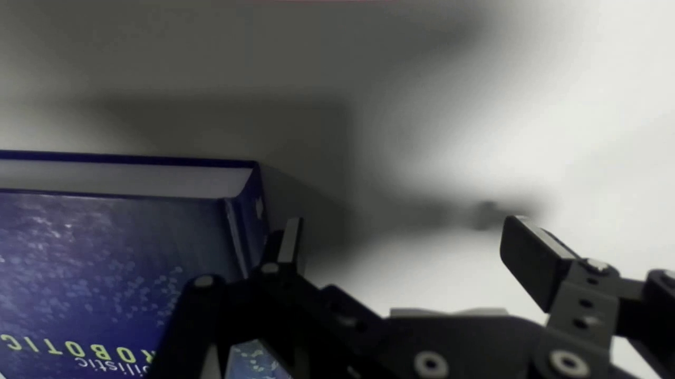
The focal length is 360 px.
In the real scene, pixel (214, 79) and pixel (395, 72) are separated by 75 millimetres, point to point.
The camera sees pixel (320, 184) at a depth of 174 millimetres.
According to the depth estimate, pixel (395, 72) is 141 millimetres from the camera.
